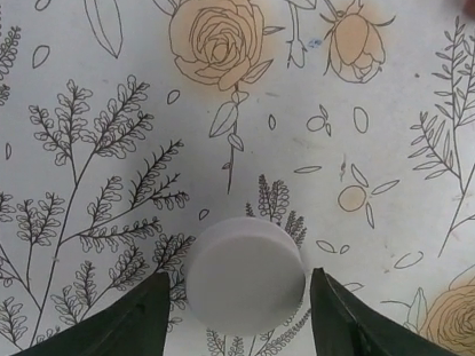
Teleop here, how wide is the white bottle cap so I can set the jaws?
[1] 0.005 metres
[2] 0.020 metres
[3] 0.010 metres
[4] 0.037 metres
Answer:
[4] 0.037 metres
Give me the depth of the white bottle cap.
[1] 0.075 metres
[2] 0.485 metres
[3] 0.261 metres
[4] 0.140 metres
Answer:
[4] 0.140 metres
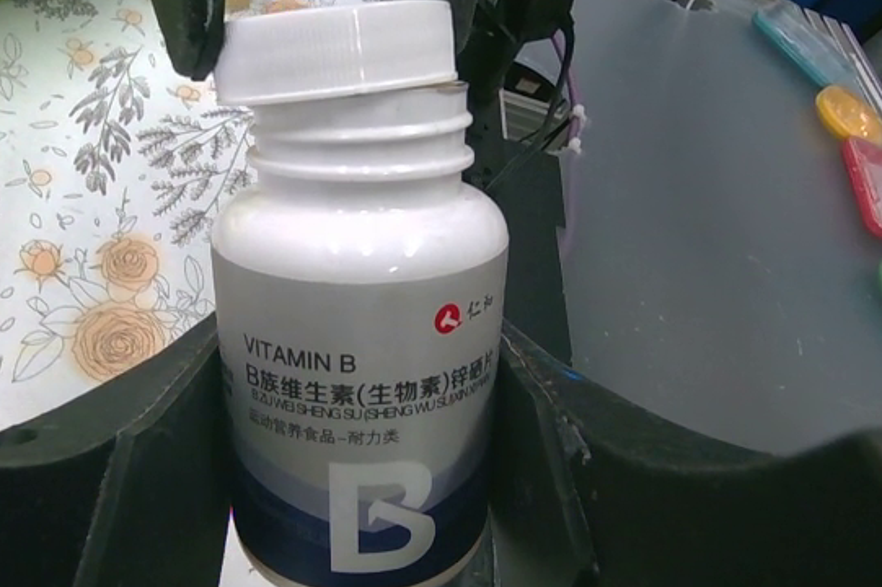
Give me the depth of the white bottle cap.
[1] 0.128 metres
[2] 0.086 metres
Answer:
[2] 0.086 metres
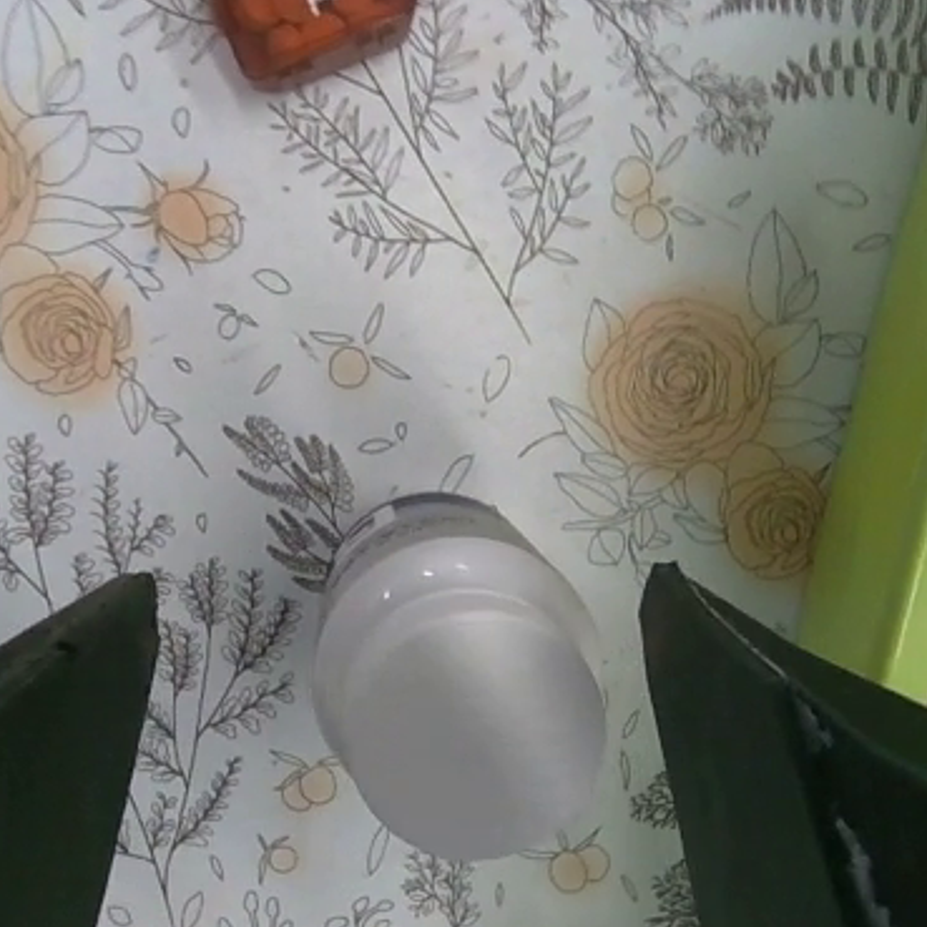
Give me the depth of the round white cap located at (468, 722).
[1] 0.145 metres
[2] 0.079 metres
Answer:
[1] 0.145 metres
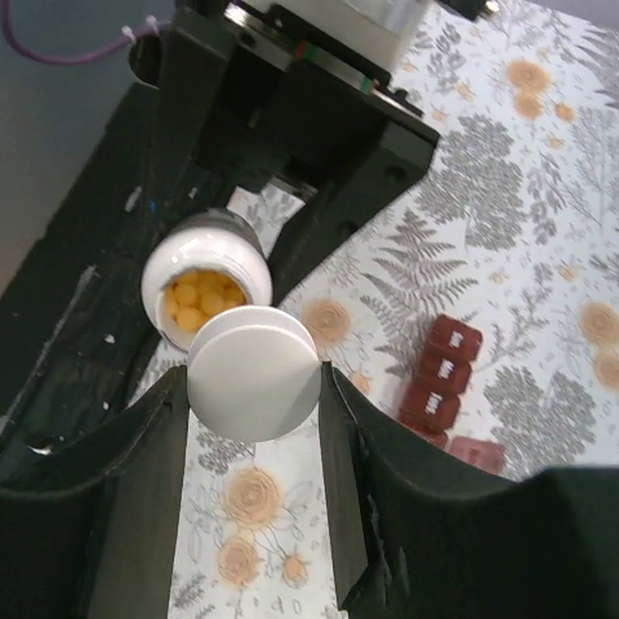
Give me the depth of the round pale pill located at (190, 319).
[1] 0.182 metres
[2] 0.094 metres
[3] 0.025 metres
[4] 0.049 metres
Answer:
[1] 0.182 metres
